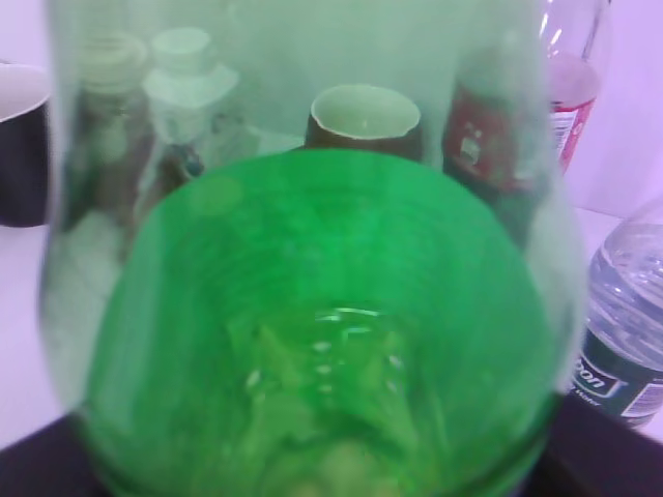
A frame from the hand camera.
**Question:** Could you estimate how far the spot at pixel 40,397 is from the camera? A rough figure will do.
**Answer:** about 27 cm

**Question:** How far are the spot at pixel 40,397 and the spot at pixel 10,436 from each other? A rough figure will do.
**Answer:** about 2 cm

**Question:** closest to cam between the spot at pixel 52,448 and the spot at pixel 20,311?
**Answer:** the spot at pixel 52,448

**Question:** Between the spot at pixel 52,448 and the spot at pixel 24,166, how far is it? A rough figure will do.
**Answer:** about 31 cm

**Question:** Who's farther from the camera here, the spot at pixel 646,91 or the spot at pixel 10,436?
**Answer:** the spot at pixel 646,91

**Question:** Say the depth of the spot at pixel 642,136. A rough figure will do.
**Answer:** about 35 cm

